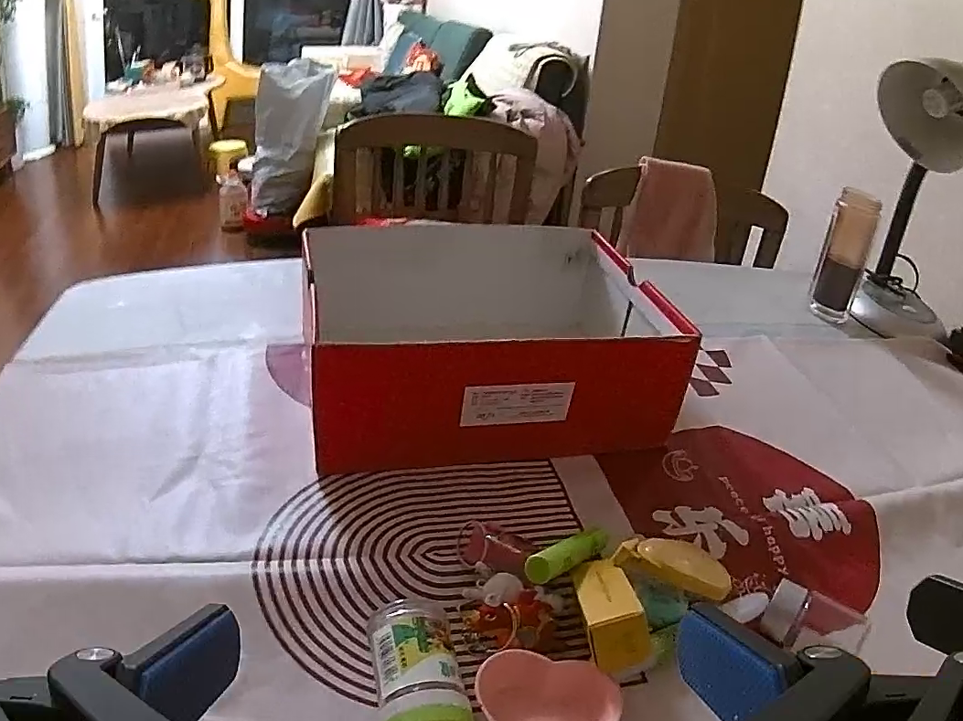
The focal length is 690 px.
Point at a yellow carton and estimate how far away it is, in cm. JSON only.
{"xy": [612, 608], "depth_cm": 33.4}
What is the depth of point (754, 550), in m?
0.436
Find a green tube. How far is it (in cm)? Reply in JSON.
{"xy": [564, 556], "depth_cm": 37.0}
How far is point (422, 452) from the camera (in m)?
0.476
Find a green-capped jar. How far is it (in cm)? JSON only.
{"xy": [422, 683], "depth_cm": 29.9}
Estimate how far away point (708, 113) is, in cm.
217.8
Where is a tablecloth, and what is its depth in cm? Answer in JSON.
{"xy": [102, 460], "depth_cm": 46.0}
